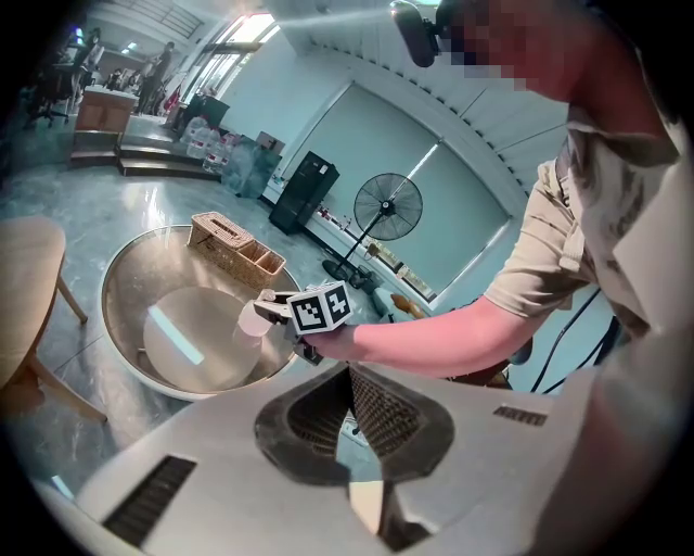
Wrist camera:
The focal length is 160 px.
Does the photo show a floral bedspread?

no

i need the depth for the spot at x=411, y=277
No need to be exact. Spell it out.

three hundred one centimetres

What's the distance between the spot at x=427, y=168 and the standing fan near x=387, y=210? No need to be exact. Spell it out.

one hundred thirty-five centimetres

